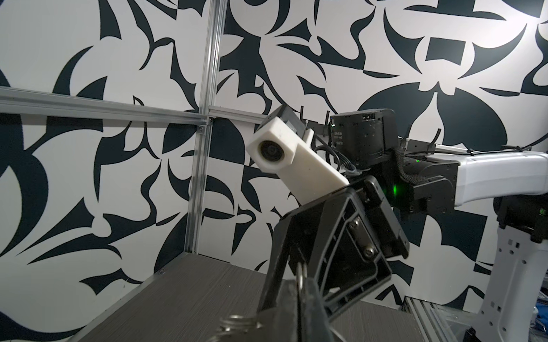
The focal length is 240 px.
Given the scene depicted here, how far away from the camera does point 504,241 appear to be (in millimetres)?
356

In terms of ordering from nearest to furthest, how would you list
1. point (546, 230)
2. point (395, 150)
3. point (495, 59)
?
point (395, 150) < point (546, 230) < point (495, 59)

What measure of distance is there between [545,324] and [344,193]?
97.4 cm

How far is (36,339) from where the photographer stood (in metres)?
0.467

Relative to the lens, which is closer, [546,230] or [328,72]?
[546,230]

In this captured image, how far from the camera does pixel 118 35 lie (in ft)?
1.574

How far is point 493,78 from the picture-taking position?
580 mm

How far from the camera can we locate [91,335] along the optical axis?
508mm

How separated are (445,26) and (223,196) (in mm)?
827

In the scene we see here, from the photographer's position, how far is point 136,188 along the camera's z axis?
0.615 metres

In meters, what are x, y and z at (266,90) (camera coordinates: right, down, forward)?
(-0.019, -0.242, 0.747)

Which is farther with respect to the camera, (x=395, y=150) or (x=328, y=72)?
(x=328, y=72)

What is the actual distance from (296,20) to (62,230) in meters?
0.732

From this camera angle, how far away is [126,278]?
636 millimetres

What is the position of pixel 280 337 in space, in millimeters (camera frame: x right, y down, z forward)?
(2, 43, 67)

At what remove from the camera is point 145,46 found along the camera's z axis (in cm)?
54.4

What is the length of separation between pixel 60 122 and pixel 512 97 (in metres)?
1.028

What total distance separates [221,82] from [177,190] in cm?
35.1

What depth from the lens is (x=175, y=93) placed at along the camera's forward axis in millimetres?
666

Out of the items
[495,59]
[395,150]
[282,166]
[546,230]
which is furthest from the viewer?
[495,59]

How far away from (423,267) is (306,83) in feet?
2.108

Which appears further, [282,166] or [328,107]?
[328,107]

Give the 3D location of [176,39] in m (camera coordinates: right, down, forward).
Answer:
(-0.250, -0.321, 0.622)
